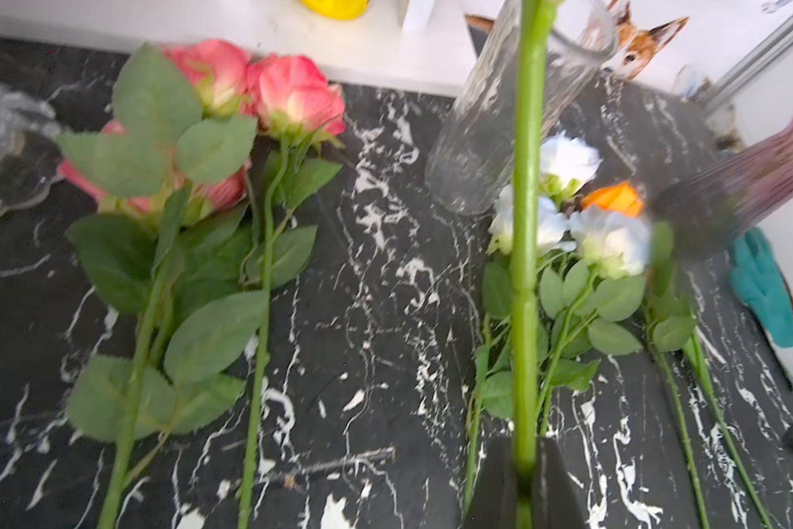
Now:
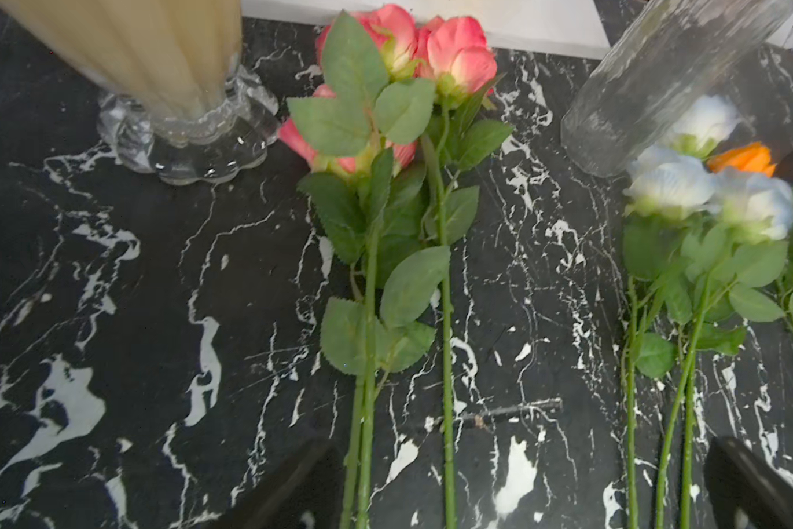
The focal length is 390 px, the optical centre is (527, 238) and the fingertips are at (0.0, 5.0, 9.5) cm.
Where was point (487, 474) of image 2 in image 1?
out of view
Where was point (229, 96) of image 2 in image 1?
out of view
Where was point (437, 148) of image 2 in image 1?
[269, 186]
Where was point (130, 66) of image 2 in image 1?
out of view
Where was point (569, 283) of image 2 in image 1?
[418, 323]
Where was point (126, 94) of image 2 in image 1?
out of view
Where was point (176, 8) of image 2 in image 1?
out of view
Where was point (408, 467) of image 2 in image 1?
out of view
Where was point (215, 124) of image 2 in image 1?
out of view
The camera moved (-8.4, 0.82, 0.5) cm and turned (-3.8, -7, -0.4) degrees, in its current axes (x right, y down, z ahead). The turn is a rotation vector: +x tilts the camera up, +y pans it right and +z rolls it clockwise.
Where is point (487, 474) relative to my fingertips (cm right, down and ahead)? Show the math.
In image 1: out of view, so can't triangulate
Depth ~ 24.7 cm
Right of the camera ~ -2.5 cm
Down from the camera ~ 14.1 cm
From the fingertips = (right, down, depth) - fingertips = (-2.5, 14.1, 24.7) - (0.0, 5.0, 9.5) = (-2.5, 9.1, 15.2) cm
Between the fingers? no
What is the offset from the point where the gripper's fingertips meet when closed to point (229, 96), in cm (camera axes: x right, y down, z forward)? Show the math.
In image 1: out of view, so can't triangulate
Depth ~ 23.3 cm
Right of the camera ~ -17.8 cm
Down from the camera ~ -7.9 cm
From the fingertips = (right, down, depth) - fingertips = (-17.8, -7.9, 23.3) - (0.0, 5.0, 9.5) = (-17.8, -12.9, 13.8) cm
Between the fingers? no
